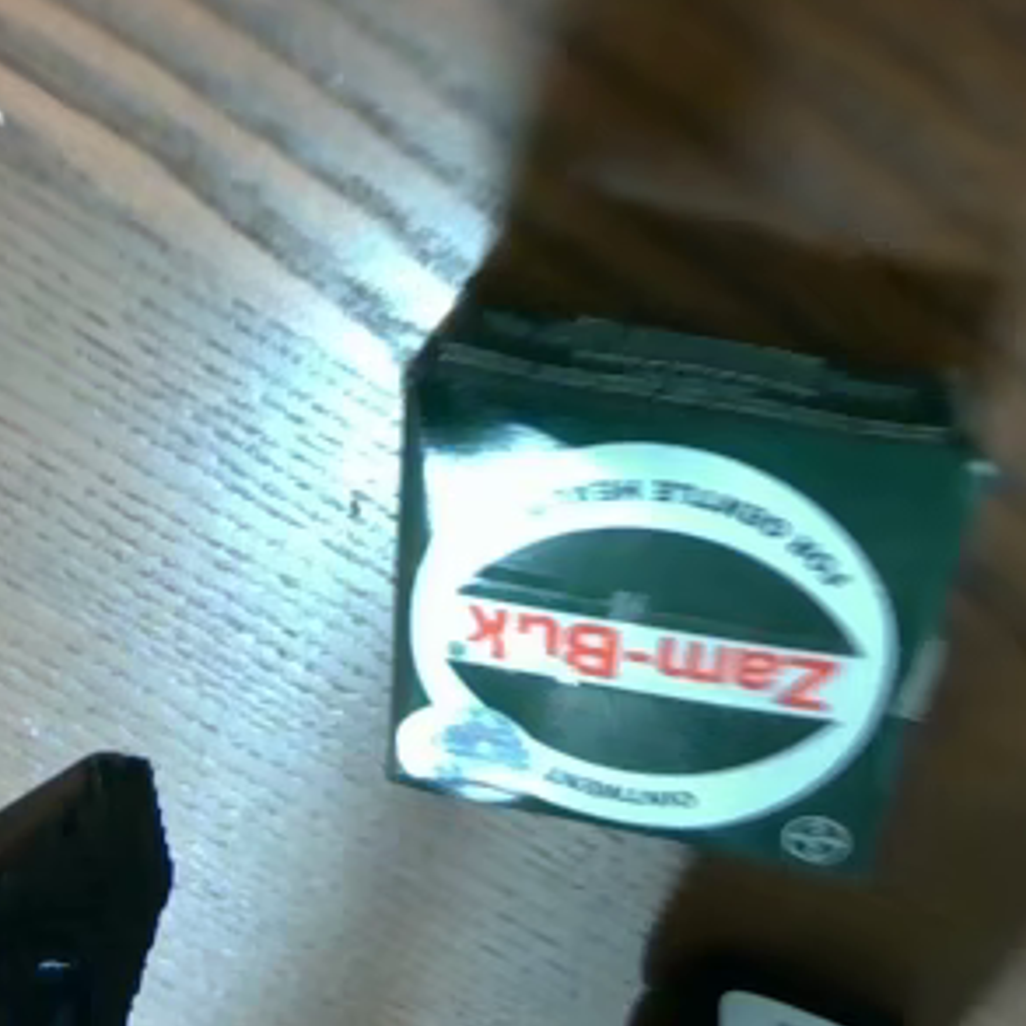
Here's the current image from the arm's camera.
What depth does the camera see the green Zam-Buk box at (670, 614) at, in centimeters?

About 12.9 centimeters from the camera.

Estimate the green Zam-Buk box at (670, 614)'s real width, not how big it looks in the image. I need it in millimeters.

61 millimeters, roughly.

